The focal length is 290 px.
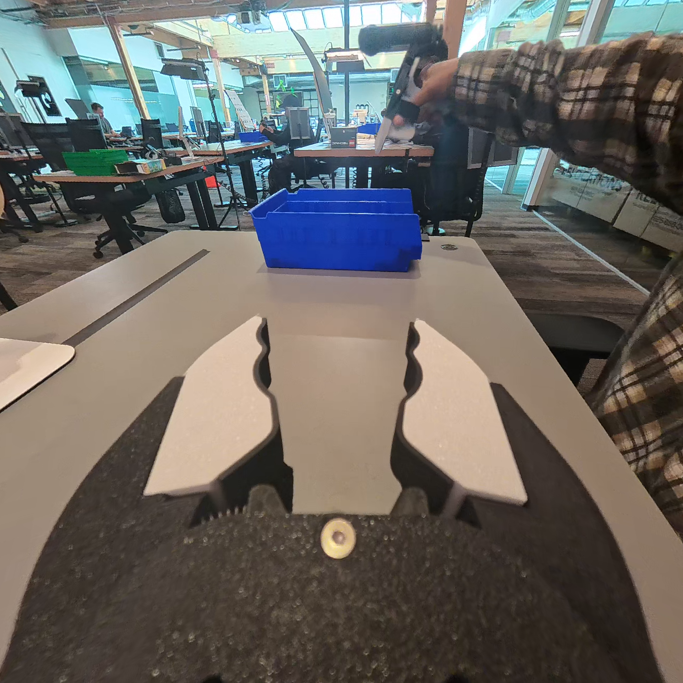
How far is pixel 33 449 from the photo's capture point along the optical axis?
245mm

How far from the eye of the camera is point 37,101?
4.234 metres

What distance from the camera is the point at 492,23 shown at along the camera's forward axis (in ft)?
15.263

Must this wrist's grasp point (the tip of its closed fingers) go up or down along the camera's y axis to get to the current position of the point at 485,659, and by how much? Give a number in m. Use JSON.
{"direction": "down", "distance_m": 0.052}

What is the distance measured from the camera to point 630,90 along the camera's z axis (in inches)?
13.12

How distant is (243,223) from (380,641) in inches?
152.65

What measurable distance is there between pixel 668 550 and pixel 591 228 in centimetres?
384.0

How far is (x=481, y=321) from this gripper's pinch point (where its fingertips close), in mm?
308

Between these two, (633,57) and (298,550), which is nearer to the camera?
(298,550)

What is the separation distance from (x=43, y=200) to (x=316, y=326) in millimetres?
6193

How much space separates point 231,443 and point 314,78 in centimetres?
233.8

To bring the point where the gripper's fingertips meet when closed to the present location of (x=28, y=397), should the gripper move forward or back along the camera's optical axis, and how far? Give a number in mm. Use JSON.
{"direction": "forward", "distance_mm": 150}

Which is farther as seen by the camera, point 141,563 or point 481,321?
point 481,321

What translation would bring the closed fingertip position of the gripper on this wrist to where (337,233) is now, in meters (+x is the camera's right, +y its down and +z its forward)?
(-0.007, -0.171, 0.336)

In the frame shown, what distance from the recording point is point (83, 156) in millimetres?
1786

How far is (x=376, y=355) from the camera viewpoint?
335 mm

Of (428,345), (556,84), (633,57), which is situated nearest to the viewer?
(428,345)

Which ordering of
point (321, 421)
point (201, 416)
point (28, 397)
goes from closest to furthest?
1. point (201, 416)
2. point (321, 421)
3. point (28, 397)

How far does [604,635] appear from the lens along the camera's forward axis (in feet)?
0.141

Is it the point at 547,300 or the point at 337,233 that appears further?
the point at 547,300

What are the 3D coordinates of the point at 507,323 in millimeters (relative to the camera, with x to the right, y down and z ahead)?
(221, -24, 382)

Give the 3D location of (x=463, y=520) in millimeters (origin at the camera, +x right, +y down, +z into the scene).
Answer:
(27, 39, 63)

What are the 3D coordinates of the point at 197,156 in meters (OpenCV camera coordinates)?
(-1.374, -1.773, 2.743)

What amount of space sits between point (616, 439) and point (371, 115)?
5940 mm

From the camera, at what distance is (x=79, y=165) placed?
182.7 centimetres

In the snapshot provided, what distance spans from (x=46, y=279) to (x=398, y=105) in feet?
9.954

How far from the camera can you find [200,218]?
3.030 metres
